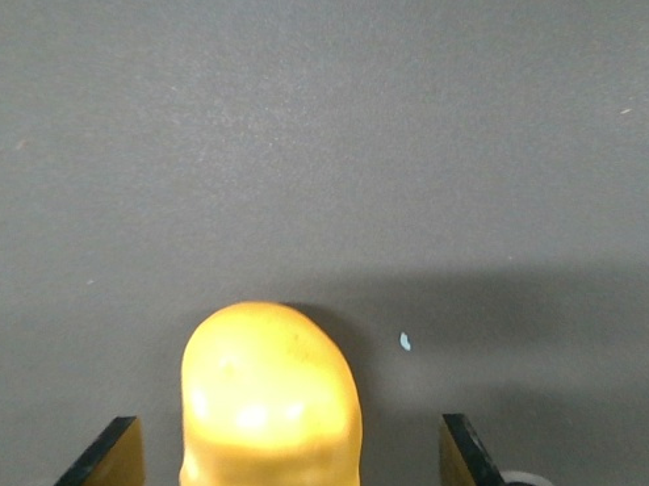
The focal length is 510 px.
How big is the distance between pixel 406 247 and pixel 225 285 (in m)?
0.074

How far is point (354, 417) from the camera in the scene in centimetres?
17.4

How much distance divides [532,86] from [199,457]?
179 millimetres

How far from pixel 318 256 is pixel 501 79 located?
0.097m

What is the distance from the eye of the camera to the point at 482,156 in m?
0.196

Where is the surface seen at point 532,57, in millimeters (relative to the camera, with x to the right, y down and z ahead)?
(78, -70, 192)

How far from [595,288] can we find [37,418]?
23.6 cm

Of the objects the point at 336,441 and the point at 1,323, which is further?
the point at 1,323

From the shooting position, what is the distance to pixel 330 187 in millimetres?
200

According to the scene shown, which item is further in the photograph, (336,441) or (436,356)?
(436,356)

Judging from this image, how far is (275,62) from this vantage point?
19.9cm

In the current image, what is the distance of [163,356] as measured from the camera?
0.209 meters

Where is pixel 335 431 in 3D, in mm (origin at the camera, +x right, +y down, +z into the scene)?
(4, 62, 167)

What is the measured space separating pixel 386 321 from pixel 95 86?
15.0 cm

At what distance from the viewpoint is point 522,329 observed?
19.9 centimetres

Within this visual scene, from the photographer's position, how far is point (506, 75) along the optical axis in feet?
0.634

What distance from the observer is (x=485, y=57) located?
0.193m

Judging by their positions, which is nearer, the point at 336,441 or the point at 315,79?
the point at 336,441

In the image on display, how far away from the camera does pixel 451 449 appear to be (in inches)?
5.27

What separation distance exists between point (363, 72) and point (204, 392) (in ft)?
0.427

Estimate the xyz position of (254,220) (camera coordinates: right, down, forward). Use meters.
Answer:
(-0.028, -0.009, 0.203)
